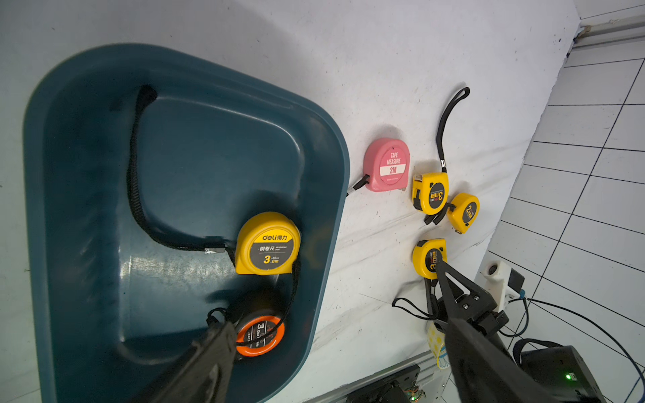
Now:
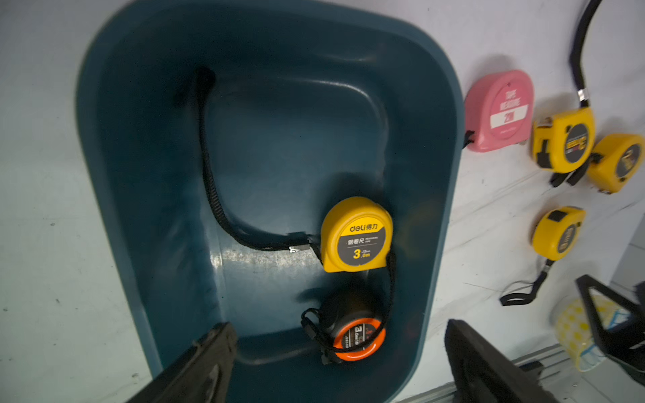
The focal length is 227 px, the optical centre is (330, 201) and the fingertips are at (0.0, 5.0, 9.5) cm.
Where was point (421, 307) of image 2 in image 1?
[313, 309]
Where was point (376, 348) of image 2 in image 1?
[275, 344]
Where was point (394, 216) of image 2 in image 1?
[302, 231]
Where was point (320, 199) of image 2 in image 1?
[240, 210]
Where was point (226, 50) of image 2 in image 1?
[171, 80]
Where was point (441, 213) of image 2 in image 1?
[332, 232]
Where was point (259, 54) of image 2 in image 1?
[200, 88]
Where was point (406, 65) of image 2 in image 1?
[315, 123]
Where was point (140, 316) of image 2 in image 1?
[42, 305]
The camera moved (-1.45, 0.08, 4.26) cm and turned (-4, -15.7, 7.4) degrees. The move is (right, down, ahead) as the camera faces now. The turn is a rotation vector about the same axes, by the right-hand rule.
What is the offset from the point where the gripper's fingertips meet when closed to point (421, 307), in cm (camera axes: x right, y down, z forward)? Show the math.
In image 1: (313, 309)
Lens distortion: small
With the camera's turn undone = (313, 309) rotated by (4, 15.7, -7.4) degrees = (388, 290)
Parallax in x = 388 − 421 = -33 px
Pixels from centre = 388 − 330 = 58 px
Depth = (focal length × move right − pixels from centre × move ahead) ÷ parallax = (227 × (-1.45) − 58 × 4.26) ÷ (-33) = (-329.15 − 247.08) ÷ (-33) = -576.23 ÷ (-33) = 17.5 cm
Right of the camera ≈ 7.0 cm
Down from the camera ≈ 7.6 cm
Offset = (right, down, depth) − fingertips = (7.0, 7.6, 17.5) − (0.0, 5.0, 9.5) = (7.0, 2.6, 8.0) cm
Would the fingertips close on that exact spot? no
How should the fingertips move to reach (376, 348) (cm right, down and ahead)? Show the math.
In image 1: (275, 344)
Lens distortion: small
With the camera's turn undone = (275, 344) rotated by (4, 15.7, -7.4) degrees = (356, 322)
Parallax in y = 322 − 348 = -26 px
Pixels from centre = 322 − 201 = 121 px
Depth = (focal length × move down − pixels from centre × move ahead) ÷ parallax = (227 × 0.08 − 121 × 4.26) ÷ (-26) = (18.16 − 515.46) ÷ (-26) = -497.3 ÷ (-26) = 19.1 cm
Right of the camera ≈ 3.9 cm
Down from the camera ≈ 11.6 cm
Offset = (right, down, depth) − fingertips = (3.9, 11.6, 19.1) − (0.0, 5.0, 9.5) = (3.9, 6.6, 9.6) cm
Would the fingertips close on that exact spot? no
